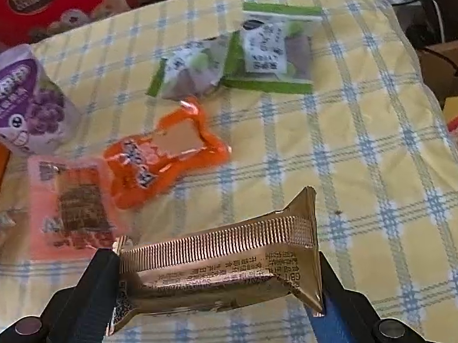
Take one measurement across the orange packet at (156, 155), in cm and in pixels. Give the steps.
True size: about 7.6 cm
Edges: (107, 181), (208, 129)
Apparent size = sqrt((208 - 107)^2 + (181 - 129)^2) = 114 px
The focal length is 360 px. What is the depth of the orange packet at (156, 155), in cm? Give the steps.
Distance = focal length * true size / apparent size = 360 * 7.6 / 114 = 24.0 cm
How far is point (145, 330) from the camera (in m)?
0.181
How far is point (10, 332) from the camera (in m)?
0.070
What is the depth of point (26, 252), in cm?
23.2
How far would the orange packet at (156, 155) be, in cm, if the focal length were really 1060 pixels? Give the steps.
Distance = focal length * true size / apparent size = 1060 * 7.6 / 114 = 70.7 cm
